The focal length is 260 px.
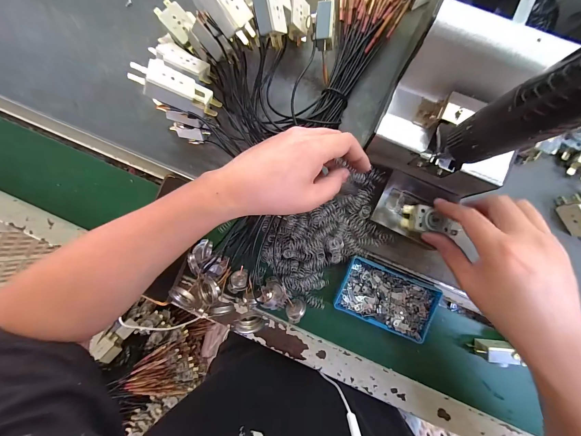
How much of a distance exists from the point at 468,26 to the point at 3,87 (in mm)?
594

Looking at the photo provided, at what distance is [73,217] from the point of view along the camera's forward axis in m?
0.396

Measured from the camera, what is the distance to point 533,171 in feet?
1.023

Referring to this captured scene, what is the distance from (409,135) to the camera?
0.249 meters

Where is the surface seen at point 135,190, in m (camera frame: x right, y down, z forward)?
(-0.229, -0.041, 0.386)

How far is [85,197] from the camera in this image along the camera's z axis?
0.395 meters

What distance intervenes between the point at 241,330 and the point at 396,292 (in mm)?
199

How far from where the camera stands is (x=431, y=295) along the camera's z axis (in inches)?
12.60

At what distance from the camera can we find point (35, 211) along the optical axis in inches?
15.20

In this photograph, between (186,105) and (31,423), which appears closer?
(31,423)

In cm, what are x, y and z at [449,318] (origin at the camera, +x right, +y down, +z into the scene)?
(20.6, 13.0, 33.9)

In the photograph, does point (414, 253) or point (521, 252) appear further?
point (414, 253)

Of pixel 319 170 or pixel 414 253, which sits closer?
pixel 319 170

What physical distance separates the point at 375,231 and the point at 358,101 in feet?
0.560

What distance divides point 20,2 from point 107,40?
158 mm

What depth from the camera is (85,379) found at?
0.194 m

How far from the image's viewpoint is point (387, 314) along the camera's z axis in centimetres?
32.6

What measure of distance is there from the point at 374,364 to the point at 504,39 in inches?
13.89

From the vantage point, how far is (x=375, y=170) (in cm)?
31.5

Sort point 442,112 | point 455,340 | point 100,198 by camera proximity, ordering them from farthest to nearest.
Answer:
point 100,198
point 455,340
point 442,112

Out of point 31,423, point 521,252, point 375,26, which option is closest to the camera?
point 31,423

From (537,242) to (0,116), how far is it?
0.716m

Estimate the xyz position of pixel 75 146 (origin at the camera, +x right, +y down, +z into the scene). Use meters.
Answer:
(-0.327, -0.108, 0.398)
